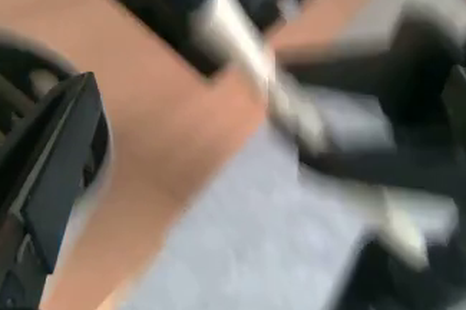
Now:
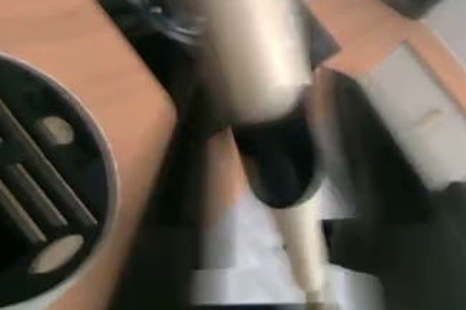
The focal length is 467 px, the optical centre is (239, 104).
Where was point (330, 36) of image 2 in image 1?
out of view
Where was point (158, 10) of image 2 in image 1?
out of view
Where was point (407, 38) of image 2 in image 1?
out of view
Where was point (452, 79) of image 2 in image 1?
out of view
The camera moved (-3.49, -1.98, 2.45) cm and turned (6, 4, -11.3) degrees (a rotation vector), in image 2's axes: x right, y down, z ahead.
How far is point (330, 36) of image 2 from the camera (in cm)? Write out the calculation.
In image 1: out of view, so can't triangulate
Depth by eye ≈ 109.0 cm
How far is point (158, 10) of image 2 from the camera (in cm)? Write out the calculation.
In image 1: out of view, so can't triangulate
Depth by eye ≈ 68.6 cm
